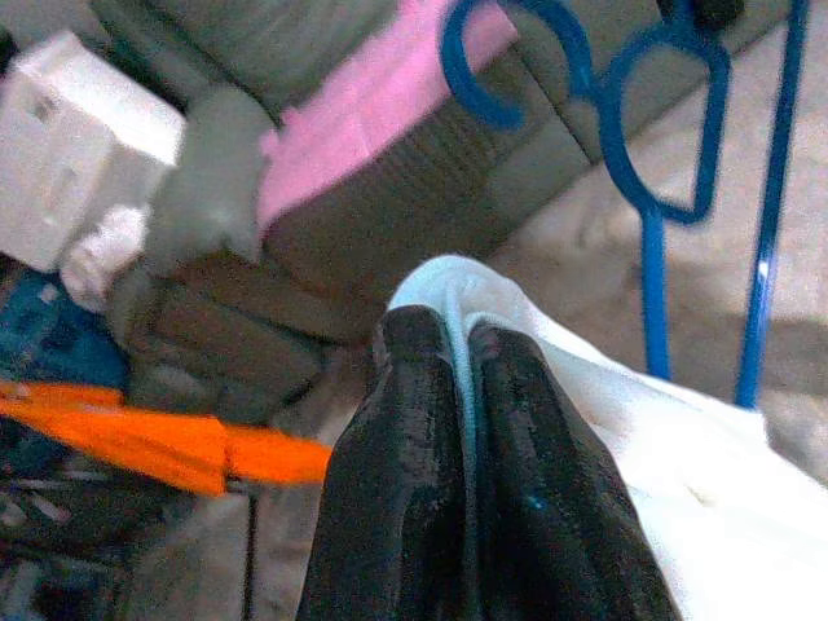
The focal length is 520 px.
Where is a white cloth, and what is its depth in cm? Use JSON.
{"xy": [105, 252], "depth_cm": 98.0}
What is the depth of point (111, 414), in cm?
70.0
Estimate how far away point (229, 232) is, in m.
0.928
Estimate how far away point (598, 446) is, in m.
0.065
